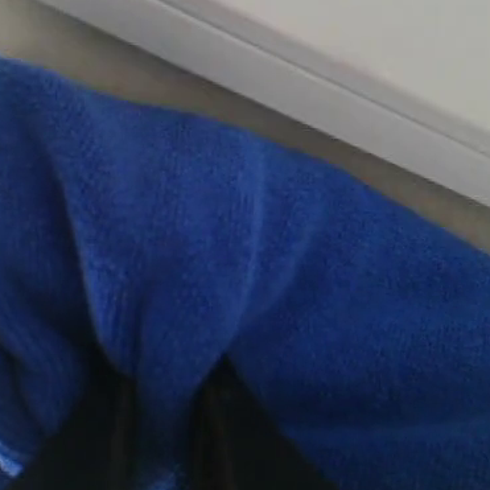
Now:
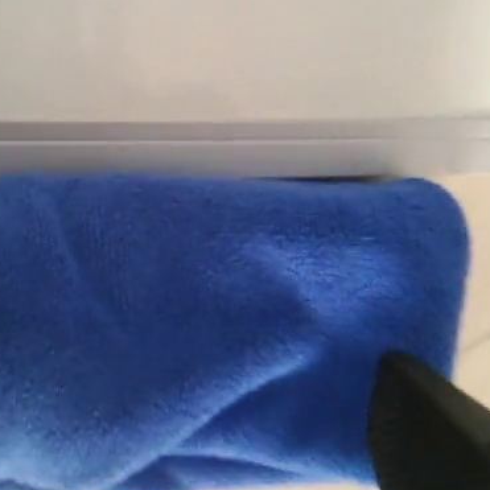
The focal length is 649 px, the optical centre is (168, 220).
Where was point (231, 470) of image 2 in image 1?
hidden
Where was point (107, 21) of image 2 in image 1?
out of view
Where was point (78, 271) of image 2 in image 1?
[285, 222]
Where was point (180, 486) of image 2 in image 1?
hidden
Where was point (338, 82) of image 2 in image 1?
out of view
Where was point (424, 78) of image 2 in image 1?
out of view
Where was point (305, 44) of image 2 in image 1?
out of view
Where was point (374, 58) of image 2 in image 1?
out of view
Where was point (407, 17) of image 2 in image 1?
out of view
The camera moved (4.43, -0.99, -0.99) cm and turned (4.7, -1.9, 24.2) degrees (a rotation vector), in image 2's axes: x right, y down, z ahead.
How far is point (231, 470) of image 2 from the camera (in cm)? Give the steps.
In image 1: hidden, so can't triangulate
Depth ~ 16.8 cm
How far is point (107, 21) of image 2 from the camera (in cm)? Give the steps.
In image 1: out of view, so can't triangulate
Depth ~ 14.1 cm
